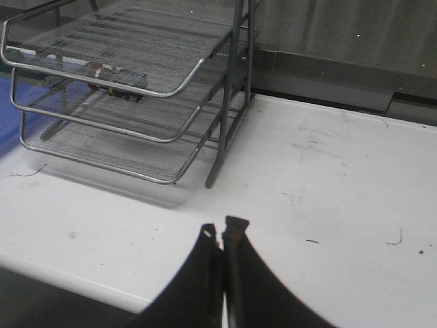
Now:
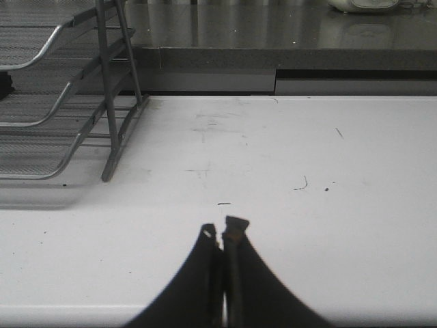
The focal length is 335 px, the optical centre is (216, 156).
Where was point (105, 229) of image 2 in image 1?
hidden
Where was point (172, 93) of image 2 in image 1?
[277, 95]
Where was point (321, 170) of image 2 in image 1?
[420, 226]
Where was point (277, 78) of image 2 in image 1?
[393, 99]
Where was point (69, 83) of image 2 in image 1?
[198, 107]
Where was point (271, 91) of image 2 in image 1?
[383, 111]
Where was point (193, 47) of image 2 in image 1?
[310, 52]
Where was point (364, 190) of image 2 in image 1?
out of view
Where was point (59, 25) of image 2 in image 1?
[202, 58]
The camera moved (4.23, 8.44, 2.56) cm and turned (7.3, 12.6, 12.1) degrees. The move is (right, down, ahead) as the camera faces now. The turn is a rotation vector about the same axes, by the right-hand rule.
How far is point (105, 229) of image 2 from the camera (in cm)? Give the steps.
Match in image 1: hidden, so can't triangulate
Estimated depth ≈ 35.5 cm
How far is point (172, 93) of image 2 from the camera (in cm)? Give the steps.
Match in image 1: (277, 95)
Lens distortion: small
Without the rotation = (277, 95) rotated by (-7.3, -12.6, -12.1) degrees = (193, 135)
Shift in y = 135 − 93 = 42 px
Pixels from centre = 135 − 156 = -21 px
Depth = (focal length × move down − pixels from centre × move ahead) ÷ shift = (335 × 8.44 − (-21) × 2.56) ÷ 42 = (2827.4 − (-53.76)) ÷ 42 = 2881.16 ÷ 42 = 68.6 cm
